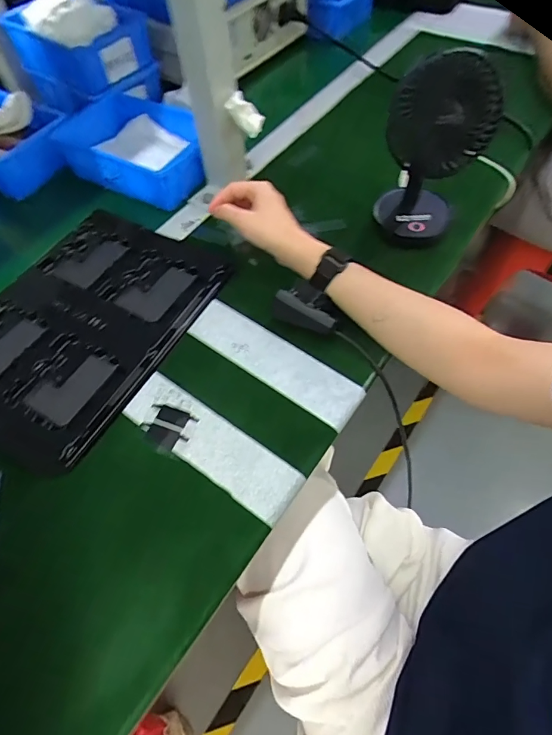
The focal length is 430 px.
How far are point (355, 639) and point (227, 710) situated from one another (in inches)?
27.58

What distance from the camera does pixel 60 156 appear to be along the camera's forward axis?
594 millimetres

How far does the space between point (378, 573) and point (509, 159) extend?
2.120ft

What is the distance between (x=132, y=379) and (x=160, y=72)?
0.632 m

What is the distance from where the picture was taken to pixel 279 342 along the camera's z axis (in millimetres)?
460

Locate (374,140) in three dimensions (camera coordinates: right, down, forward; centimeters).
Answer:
(16.9, -38.9, 72.8)

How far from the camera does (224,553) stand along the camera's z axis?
361 mm

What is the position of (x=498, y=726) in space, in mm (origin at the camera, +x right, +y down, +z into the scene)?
(151, 243, 288)

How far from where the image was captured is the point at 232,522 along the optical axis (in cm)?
36.9

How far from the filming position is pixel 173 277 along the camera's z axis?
500 mm

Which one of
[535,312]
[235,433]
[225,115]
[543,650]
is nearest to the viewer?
[543,650]

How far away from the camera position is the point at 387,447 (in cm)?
125.3

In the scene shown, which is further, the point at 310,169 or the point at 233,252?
the point at 310,169

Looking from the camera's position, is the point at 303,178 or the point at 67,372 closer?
the point at 67,372

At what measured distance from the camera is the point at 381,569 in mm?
509

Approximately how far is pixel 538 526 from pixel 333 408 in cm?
19.1

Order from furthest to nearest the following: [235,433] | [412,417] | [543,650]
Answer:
[412,417]
[235,433]
[543,650]

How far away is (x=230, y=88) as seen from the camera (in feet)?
1.613

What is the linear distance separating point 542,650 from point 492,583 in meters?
0.074

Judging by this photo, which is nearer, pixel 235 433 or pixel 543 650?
pixel 543 650

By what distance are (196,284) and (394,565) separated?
1.350 feet

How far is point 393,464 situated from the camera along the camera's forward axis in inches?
47.78

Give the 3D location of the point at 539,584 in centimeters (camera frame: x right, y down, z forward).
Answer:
(19.5, 16.1, 31.5)
